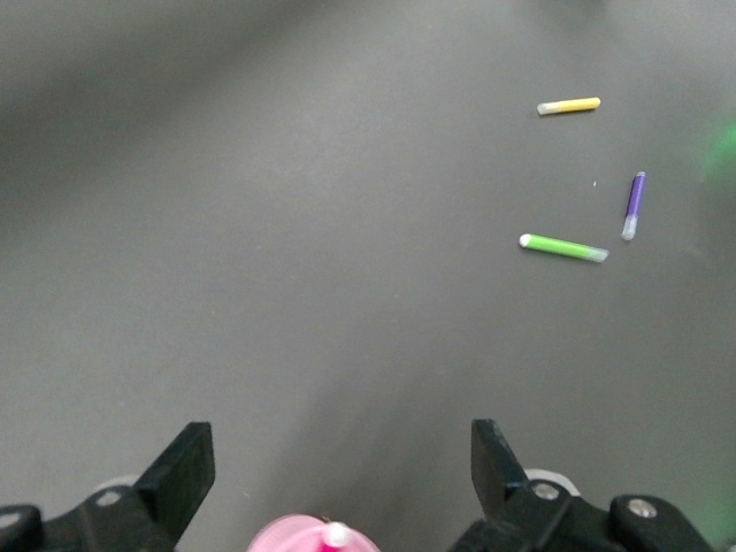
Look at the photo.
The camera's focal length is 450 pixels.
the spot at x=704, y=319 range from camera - 62.4 cm
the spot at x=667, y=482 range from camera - 50.3 cm
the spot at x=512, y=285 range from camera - 53.4 cm
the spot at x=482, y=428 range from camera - 14.0 cm
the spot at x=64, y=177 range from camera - 40.7 cm
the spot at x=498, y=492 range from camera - 11.7 cm
